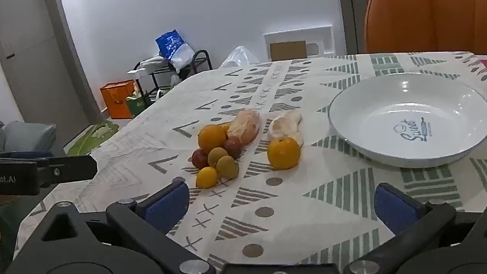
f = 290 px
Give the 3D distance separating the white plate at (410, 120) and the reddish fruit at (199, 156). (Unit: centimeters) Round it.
Best guess: 28 centimeters.
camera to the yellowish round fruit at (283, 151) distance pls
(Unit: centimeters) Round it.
32 centimeters or so.
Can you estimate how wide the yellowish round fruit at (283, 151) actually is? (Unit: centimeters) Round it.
Somewhere near 4 centimeters.
